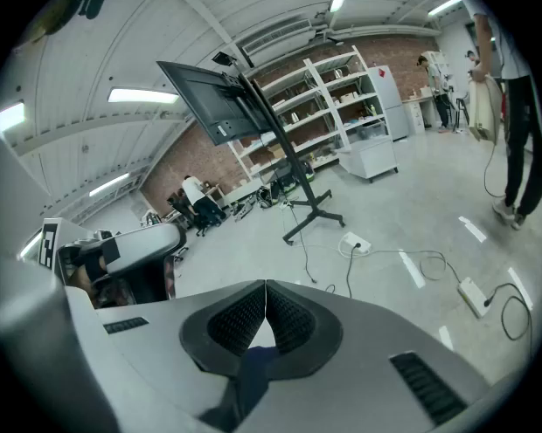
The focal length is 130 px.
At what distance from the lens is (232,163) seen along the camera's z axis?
9.964 feet

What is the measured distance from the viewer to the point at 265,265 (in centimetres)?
116.2

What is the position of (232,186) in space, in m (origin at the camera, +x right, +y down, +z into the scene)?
(-0.992, -0.788, 3.342)

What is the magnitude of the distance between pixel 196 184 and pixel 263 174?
1557 mm

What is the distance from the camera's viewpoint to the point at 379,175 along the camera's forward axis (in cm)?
135.1

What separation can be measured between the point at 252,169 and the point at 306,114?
1.676 m

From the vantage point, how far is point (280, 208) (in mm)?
1954

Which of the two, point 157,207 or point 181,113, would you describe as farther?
point 157,207

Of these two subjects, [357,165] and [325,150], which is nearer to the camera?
[357,165]

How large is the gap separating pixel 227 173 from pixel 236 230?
176.6cm

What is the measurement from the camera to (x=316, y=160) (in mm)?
2479

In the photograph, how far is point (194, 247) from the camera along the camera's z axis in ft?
8.171

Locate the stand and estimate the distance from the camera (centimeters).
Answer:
(308, 195), 118.1 centimeters

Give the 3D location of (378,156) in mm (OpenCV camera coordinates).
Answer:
(1211, -677, 1191)

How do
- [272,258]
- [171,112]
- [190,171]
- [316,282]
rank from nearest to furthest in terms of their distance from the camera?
[316,282], [272,258], [171,112], [190,171]

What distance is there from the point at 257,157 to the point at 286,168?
2019 millimetres

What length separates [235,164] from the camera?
304.8cm

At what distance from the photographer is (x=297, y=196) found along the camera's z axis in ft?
6.547
